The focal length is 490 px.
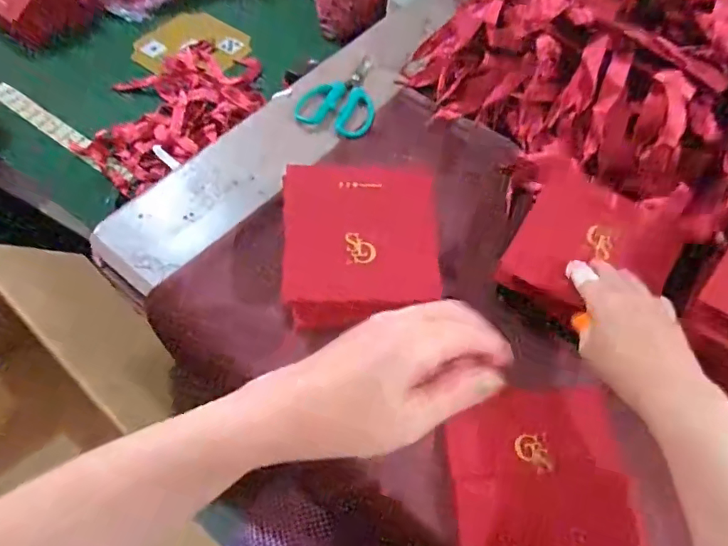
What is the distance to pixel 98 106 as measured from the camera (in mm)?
1086

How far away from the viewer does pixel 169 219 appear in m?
0.51

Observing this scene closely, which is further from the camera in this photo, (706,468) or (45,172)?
(45,172)

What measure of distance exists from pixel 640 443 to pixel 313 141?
0.44 metres

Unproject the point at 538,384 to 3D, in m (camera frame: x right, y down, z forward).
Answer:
(0.146, 0.093, 0.409)

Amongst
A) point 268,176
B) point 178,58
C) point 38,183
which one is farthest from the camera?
point 178,58

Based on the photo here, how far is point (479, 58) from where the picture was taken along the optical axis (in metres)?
0.56

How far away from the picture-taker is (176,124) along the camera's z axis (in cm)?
88.8

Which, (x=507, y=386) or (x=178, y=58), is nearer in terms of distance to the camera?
(x=507, y=386)

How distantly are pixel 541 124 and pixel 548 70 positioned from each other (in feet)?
0.18

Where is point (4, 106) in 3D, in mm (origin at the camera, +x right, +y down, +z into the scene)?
(-634, -294, 859)

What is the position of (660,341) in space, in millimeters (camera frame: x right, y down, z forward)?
(224, 52, 371)

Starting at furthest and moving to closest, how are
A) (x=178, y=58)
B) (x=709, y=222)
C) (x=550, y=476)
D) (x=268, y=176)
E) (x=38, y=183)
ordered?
(x=178, y=58) > (x=38, y=183) > (x=268, y=176) > (x=709, y=222) > (x=550, y=476)

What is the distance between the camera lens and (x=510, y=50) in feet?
1.77

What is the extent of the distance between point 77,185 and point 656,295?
851 millimetres

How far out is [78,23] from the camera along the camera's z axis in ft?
3.30

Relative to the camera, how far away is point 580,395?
15.36 inches

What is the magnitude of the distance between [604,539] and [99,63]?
3.961 feet

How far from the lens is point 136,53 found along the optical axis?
1026 millimetres

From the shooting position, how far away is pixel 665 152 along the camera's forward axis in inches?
18.66

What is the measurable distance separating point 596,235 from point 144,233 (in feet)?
1.48

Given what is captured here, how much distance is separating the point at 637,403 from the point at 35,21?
119.7 cm
